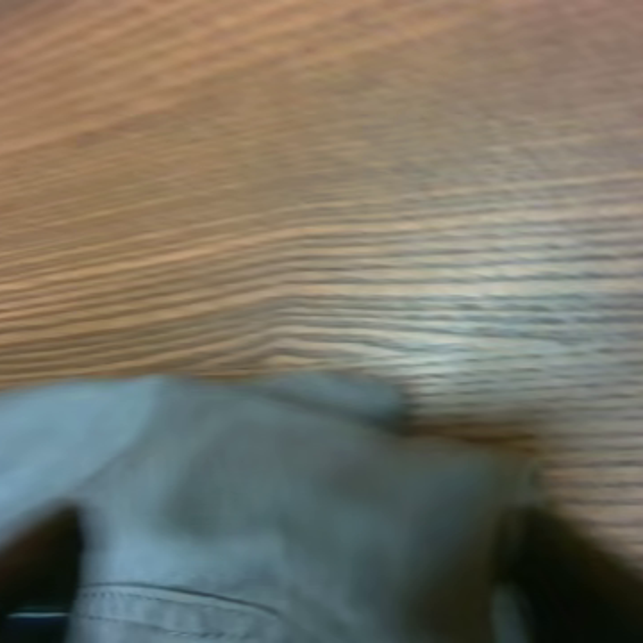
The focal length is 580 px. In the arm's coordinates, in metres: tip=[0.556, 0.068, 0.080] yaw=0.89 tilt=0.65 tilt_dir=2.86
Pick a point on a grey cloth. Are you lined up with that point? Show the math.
Grey cloth: at (292, 526)
Spot straight below the gripper: (375, 482)
Offset right in the image ≈ -0.025 m
Offset up in the image ≈ -0.014 m
Image right, in the arm's axes = (cos(yaw), sin(yaw)) = (cos(0.89), sin(0.89)) = (0.629, 0.777)
Image up, in the arm's axes = (-sin(yaw), cos(yaw)) = (-0.777, 0.629)
Move = offset right * image right + offset up * image up = -0.025 * (0.629, 0.777) + (-0.014) * (-0.777, 0.629) = (-0.005, -0.028) m
Target = tip + move = (0.556, 0.068) + (-0.005, -0.028) = (0.551, 0.040) m
Length of the move = sqrt((-0.005)^2 + (-0.028)^2) = 0.028 m
Lined up (within 0.02 m)? 0.028 >= 0.02, so no
